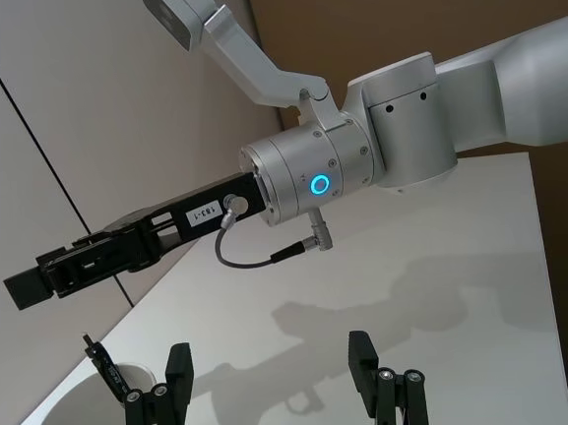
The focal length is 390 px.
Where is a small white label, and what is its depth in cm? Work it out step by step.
Pixel: (210, 211)
Edges: (188, 220), (221, 206)
Size in pixels = sqrt((221 - 188)**2 + (220 - 206)**2) = 36 px
Real size ~ 2.1 cm
Distance from the camera = focal length * real size / size in pixels = 390 * 2.1 / 36 = 22.8 cm
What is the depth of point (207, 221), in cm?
23.5
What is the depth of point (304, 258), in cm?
55.6
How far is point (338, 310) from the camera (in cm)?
44.3
